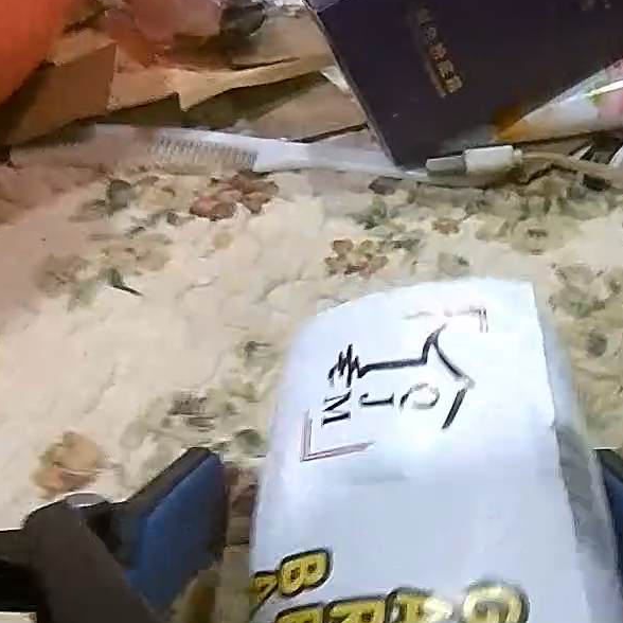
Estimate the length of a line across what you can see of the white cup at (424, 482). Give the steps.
Actual span ≈ 5.0 cm
Endpoints: (259, 470), (605, 496)
Span in pixels = √((605 - 259)² + (496 - 470)²) = 347 px
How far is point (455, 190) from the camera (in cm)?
25.6
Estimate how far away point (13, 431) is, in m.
0.167
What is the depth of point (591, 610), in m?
0.089
